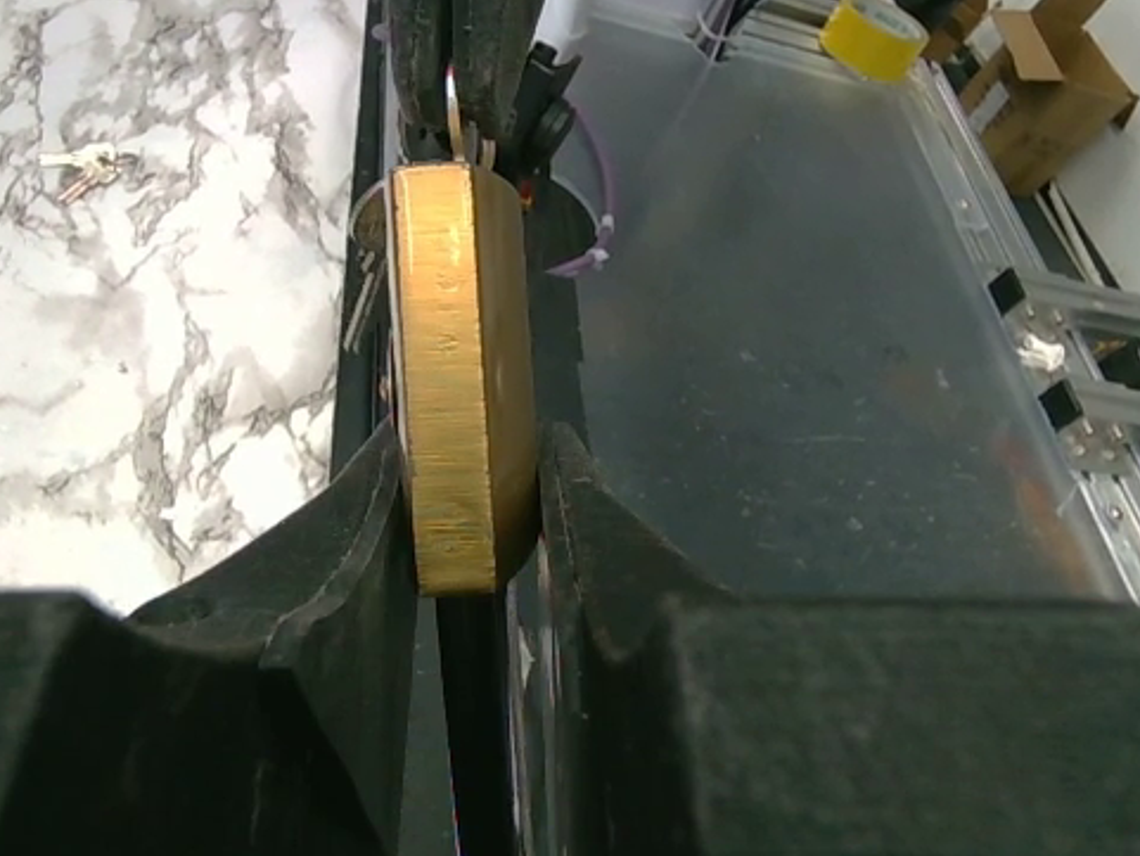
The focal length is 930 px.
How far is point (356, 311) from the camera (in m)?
0.534
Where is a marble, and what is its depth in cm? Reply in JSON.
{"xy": [24, 390], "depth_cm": 44.0}
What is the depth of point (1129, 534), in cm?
65.0
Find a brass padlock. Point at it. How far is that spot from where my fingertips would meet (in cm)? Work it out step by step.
Where the fingertips would meet: pixel (483, 441), depth ≈ 14.9 cm
Brass padlock: pixel (460, 342), depth ≈ 9.7 cm
Forward = object depth - fingertip depth = 9.7 - 14.9 = -5.2 cm
Right of the fingertips ≈ 0.0 cm
Down from the fingertips ≈ -1.7 cm
Distance = √(forward² + right² + down²) = √((-5.2)² + 0.0² + (-1.7)²) = 5.5 cm
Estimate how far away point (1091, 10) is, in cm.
246.6
